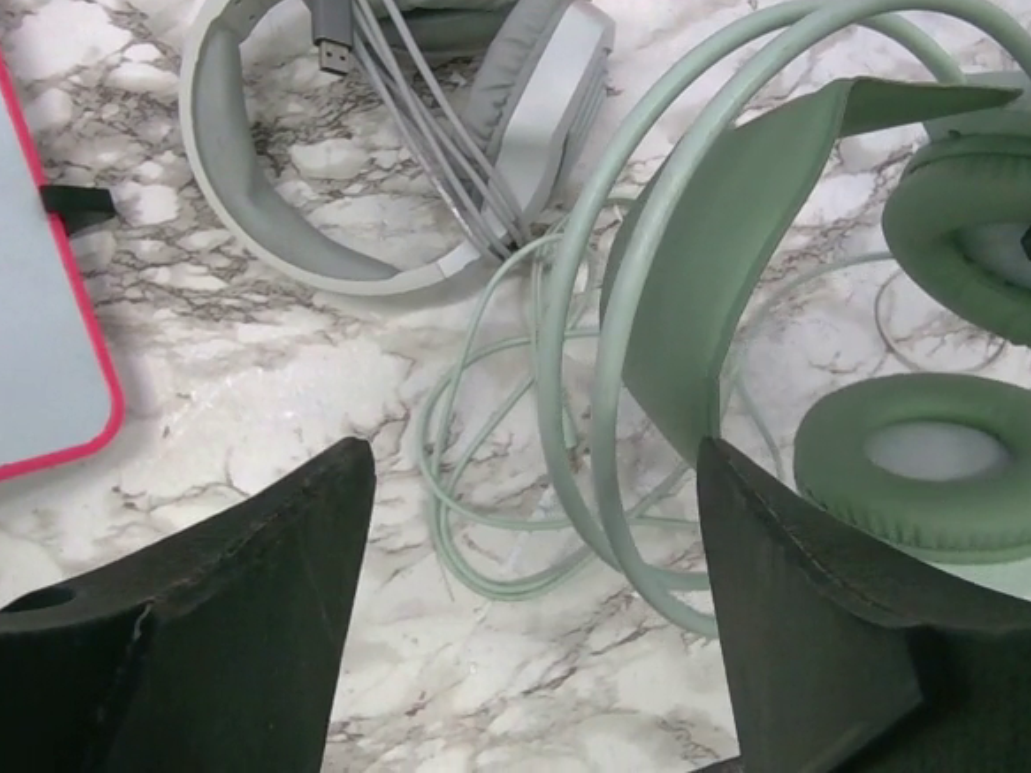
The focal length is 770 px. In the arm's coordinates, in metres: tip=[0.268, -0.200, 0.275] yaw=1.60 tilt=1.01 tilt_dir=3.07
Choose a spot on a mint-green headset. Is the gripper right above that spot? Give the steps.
Mint-green headset: pixel (1024, 158)
Going straight down, the gripper lands at: (470, 457)
Gap right in the image ≈ 0.141 m
Gap up in the image ≈ 0.083 m
Image right, in the arm's axes = (cos(yaw), sin(yaw)) = (cos(1.60), sin(1.60)) = (-0.029, 1.000)
Image up, in the arm's axes = (-sin(yaw), cos(yaw)) = (-1.000, -0.029)
Move = gap right × image right + gap up × image up = 0.141 × (-0.029, 1.000) + 0.083 × (-1.000, -0.029) = (-0.087, 0.139) m
Target = tip + move = (0.268, -0.200) + (-0.087, 0.139) = (0.181, -0.061) m
Distance to move = √((-0.087)² + 0.139²) = 0.164 m
Lined up (within 0.02 m)? 0.164 ≥ 0.02, so no
